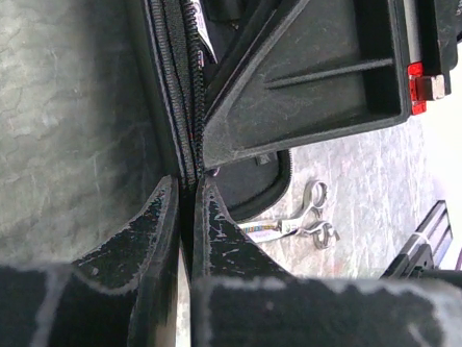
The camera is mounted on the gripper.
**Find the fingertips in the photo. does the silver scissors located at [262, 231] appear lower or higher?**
Lower

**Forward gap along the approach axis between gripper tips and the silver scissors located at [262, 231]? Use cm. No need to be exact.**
6 cm

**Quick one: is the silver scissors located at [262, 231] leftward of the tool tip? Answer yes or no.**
No

